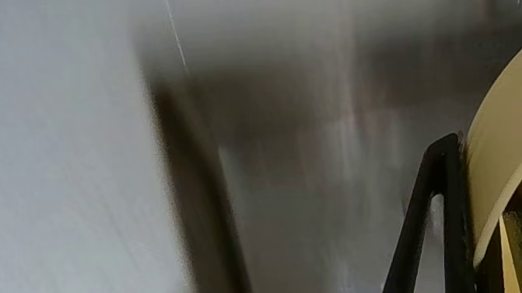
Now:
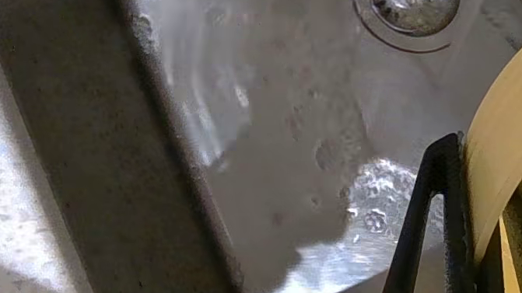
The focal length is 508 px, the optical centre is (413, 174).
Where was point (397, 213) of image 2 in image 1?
out of view
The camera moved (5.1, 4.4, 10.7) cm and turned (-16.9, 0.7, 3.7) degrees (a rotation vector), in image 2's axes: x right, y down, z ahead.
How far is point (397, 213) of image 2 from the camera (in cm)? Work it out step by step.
In image 1: out of view, so can't triangulate
Estimated depth ≈ 42.8 cm
